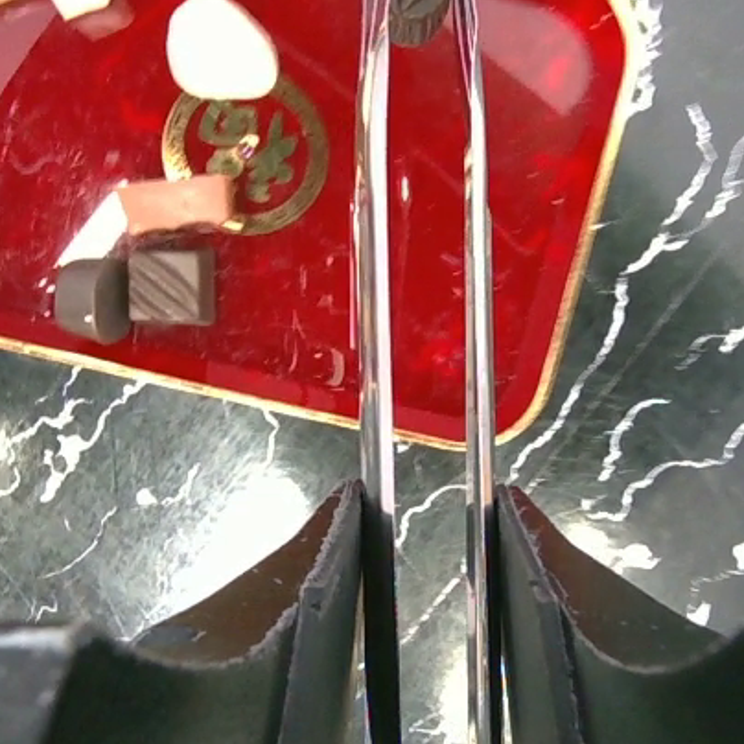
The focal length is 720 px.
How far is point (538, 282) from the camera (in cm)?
26.5
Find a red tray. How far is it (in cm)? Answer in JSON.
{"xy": [11, 113], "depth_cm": 23.4}
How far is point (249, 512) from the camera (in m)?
0.268
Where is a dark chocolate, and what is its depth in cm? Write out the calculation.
Pixel: (170, 282)
Edges: (129, 287), (214, 287)
Apparent size = 214 - 129 = 85 px
Actual size ≈ 2.6 cm
Distance = focal length * actual size / apparent size = 720 * 2.6 / 85 = 22.0 cm
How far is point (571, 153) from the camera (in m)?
0.259
